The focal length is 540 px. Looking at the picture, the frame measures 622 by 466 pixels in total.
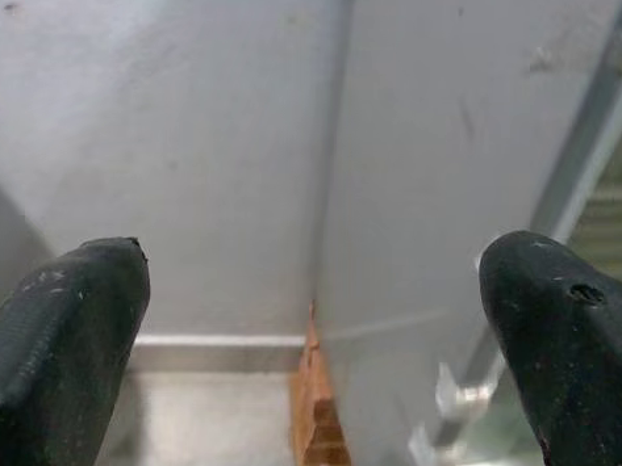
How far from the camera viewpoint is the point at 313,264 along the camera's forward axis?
876 mm

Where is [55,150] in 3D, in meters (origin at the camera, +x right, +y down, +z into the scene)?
(-0.351, -0.114, 0.718)

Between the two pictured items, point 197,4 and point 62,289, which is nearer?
point 62,289

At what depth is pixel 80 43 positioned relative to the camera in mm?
639

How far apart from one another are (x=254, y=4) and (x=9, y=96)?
335mm

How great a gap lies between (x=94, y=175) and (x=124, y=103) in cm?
12.3

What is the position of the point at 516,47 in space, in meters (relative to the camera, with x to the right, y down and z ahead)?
(0.113, -0.103, 0.304)

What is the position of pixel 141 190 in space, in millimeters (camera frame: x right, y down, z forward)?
(-249, -61, 772)

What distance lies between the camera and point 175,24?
63.9 centimetres

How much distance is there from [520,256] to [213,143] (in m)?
0.68

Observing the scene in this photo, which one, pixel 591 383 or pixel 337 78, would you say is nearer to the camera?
pixel 591 383

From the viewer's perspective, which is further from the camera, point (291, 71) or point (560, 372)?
point (291, 71)

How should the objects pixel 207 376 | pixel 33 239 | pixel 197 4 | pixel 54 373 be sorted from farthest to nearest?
1. pixel 207 376
2. pixel 33 239
3. pixel 197 4
4. pixel 54 373

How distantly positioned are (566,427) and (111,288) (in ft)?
0.23

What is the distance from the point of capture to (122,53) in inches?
25.70

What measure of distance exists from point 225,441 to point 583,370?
0.92 metres

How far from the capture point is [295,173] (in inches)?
31.02

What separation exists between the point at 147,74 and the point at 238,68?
0.379ft

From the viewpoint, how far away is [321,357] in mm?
833

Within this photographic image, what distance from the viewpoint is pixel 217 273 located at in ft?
2.87

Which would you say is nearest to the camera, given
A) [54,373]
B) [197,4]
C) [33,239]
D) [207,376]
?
[54,373]

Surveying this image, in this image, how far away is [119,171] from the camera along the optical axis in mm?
748

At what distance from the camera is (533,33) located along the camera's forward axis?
28.9 centimetres
